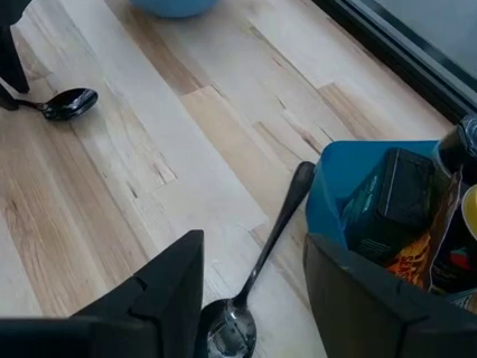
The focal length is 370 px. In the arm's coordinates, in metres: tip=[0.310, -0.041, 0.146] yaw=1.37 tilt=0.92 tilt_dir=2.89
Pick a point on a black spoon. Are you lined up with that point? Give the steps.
Black spoon: at (225, 341)
Spot straight below the gripper: (221, 333)
Offset right in the image ≈ 0.002 m
Offset up in the image ≈ -0.005 m
Image right, in the arm's axes = (cos(yaw), sin(yaw)) = (cos(1.37), sin(1.37)) = (0.199, 0.980)
Image up, in the arm's axes = (-sin(yaw), cos(yaw)) = (-0.980, 0.199)
Move = offset right × image right + offset up × image up = 0.002 × (0.199, 0.980) + (-0.005) × (-0.980, 0.199) = (0.005, 0.001) m
Goal = tip + move = (0.310, -0.041) + (0.005, 0.001) = (0.315, -0.040) m
Distance to move = √(0.005² + 0.001²) = 0.005 m
Lined up (within 0.02 m)? 0.005 < 0.02, so yes
